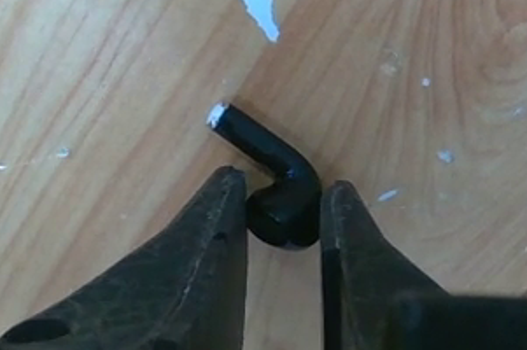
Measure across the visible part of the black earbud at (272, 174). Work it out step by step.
Real span ≈ 2.8 cm
Opposite edges: (251, 116), (300, 247)
Span in pixels = sqrt((300 - 251)^2 + (247 - 116)^2) = 140 px
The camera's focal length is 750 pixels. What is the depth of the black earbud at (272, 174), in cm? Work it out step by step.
Depth = focal length * real span / span in pixels = 750 * 2.8 / 140 = 15.0 cm
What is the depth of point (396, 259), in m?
0.099
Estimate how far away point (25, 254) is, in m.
0.156
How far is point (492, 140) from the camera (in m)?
0.150
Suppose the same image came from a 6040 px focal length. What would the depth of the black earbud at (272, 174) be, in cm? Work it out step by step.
Depth = focal length * real span / span in pixels = 6040 * 2.8 / 140 = 120.8 cm
